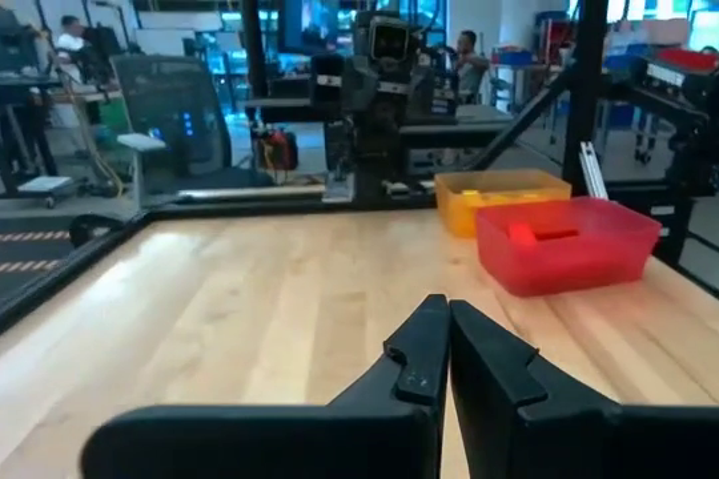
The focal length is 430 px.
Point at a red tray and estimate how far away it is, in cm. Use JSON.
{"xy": [559, 246], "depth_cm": 44.5}
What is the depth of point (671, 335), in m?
0.396
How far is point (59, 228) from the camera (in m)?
3.205
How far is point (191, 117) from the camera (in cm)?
233.9
